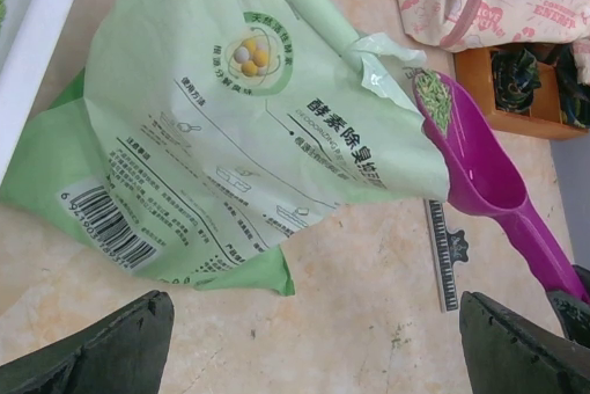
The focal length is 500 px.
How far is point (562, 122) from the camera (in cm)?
72.9
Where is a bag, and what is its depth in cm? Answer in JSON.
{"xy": [244, 136], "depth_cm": 28.1}
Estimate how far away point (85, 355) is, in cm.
9.5
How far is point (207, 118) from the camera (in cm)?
27.5
